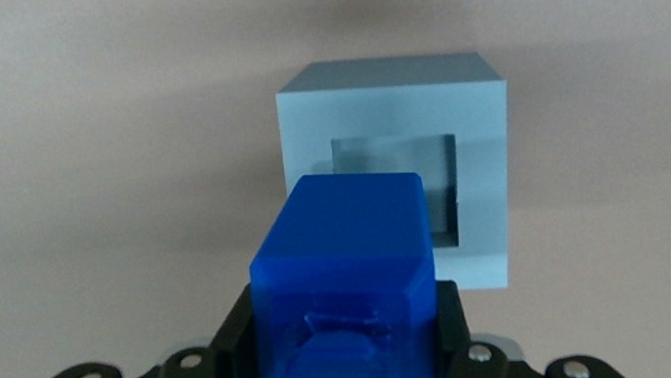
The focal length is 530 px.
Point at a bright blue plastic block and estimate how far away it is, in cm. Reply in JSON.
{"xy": [343, 286], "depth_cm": 13.2}
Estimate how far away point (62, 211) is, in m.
0.309
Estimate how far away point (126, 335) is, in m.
0.327
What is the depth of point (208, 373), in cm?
10.3
